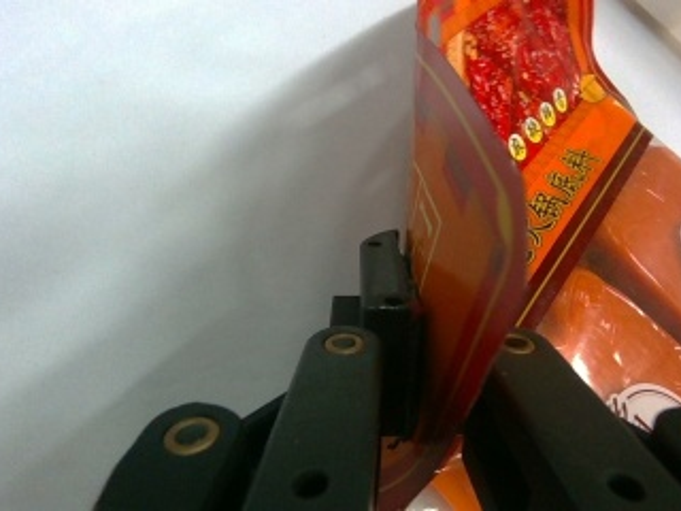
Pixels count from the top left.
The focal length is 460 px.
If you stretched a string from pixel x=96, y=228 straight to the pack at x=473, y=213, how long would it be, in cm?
The distance is about 8.1 cm.
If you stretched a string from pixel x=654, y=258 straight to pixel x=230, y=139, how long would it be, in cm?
The distance is about 12.0 cm.
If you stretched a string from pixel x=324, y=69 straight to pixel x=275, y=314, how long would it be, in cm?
The distance is about 8.0 cm.
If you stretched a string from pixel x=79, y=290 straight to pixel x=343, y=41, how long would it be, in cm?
The distance is about 10.9 cm.
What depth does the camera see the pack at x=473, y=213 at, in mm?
Roughly 68 mm from the viewpoint.
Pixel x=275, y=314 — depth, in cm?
The depth is 10.8 cm.
